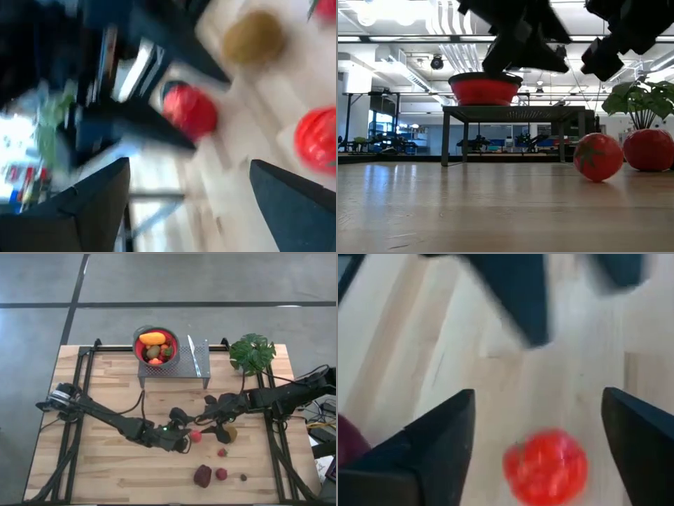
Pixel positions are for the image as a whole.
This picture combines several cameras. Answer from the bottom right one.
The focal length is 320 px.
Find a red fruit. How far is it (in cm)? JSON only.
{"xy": [545, 469], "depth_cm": 18.9}
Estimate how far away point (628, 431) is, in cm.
8.7
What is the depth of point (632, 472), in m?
0.09
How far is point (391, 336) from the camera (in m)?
0.33
